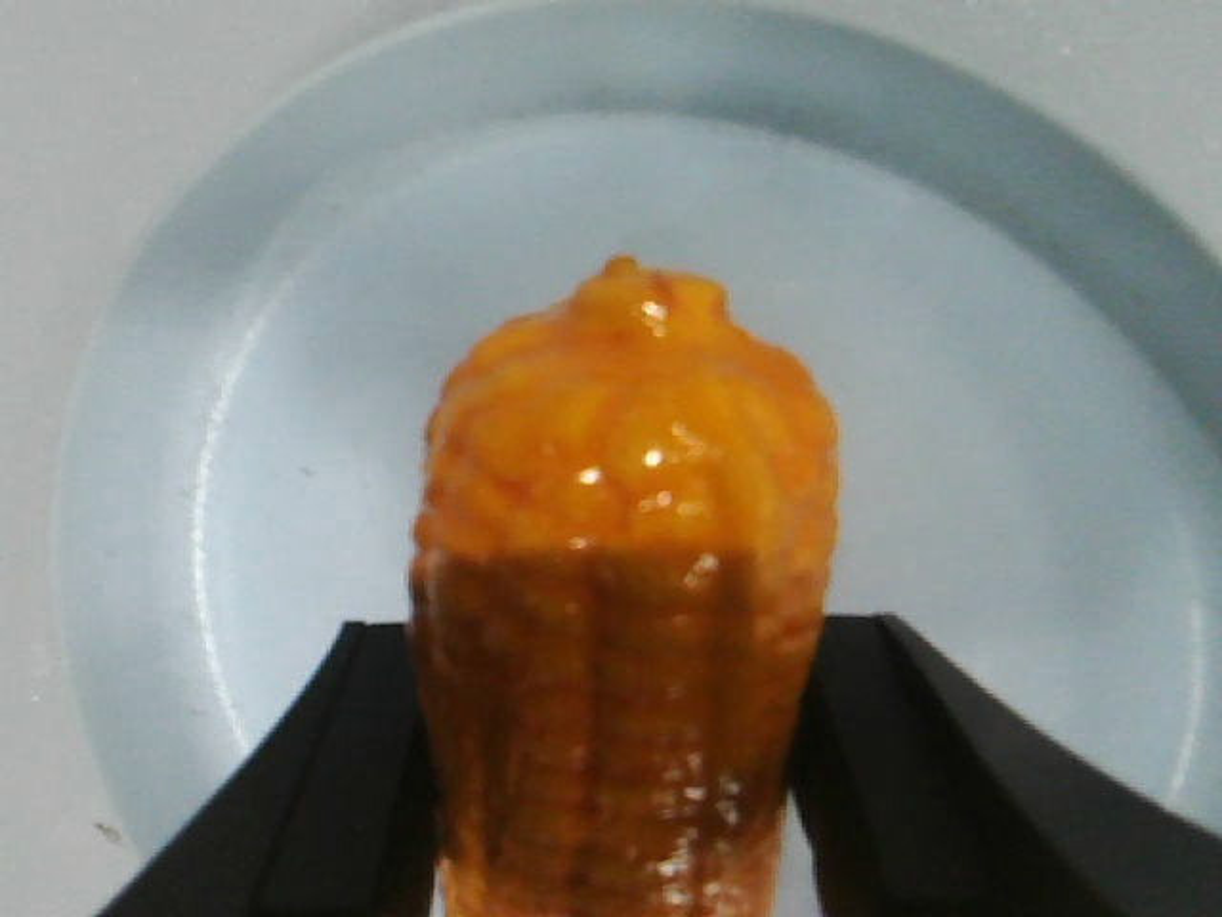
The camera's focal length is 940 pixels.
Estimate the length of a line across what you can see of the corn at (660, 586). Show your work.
Actual size ~ 4.2 cm
Opposite edges: (411, 586), (827, 586)
Apparent size = 827 - 411 = 416 px
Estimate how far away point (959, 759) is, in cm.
8.5
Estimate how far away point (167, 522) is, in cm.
15.8
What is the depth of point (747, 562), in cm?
8.5
